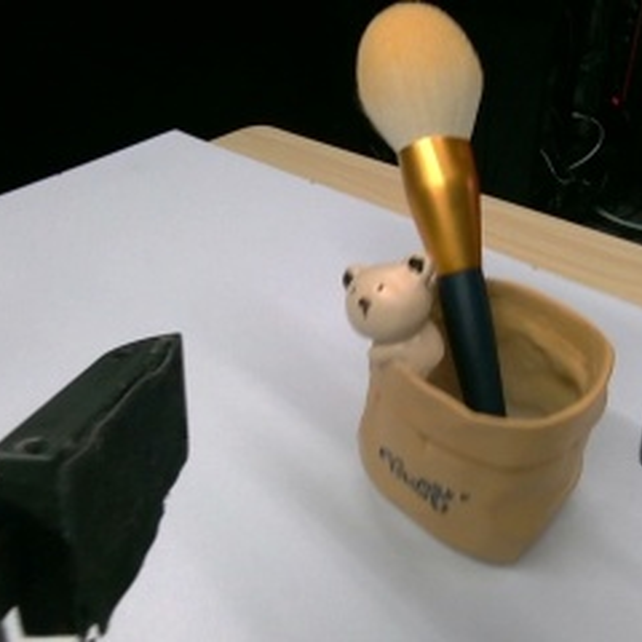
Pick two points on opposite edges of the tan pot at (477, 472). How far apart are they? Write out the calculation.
Actual size ≈ 9.1 cm
Edge pixels: (415, 516), (557, 303)
Size in the image = √((557 - 415)² + (516 - 303)²) = 256 px
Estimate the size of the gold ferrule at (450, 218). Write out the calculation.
Actual size ≈ 4.7 cm
Edge pixels: (430, 136), (463, 269)
Size in the image = √((463 - 430)² + (269 - 136)²) = 137 px
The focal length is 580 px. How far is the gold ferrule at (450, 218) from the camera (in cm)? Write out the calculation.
Depth = focal length × actual size / size in the image = 580 × 4.7 / 137 = 19.9 cm
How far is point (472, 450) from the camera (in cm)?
17.3
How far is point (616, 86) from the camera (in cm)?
150.1
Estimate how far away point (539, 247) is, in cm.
41.0
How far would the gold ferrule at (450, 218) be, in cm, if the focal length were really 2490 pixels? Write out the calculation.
Depth = focal length × actual size / size in the image = 2490 × 4.7 / 137 = 85.4 cm
